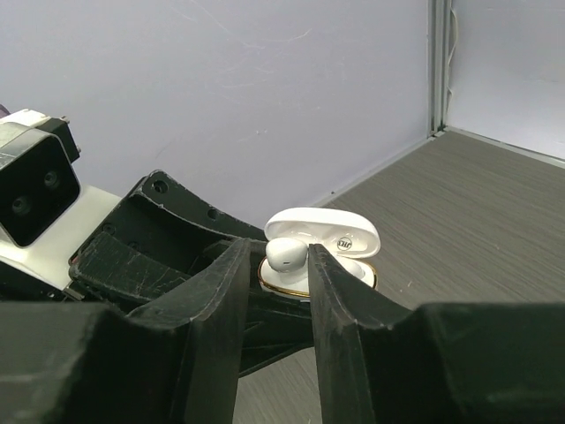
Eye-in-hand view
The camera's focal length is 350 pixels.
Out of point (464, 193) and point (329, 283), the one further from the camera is point (464, 193).
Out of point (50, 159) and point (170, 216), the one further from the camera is point (170, 216).
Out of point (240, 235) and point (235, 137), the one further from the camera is point (235, 137).
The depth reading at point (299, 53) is 59cm.
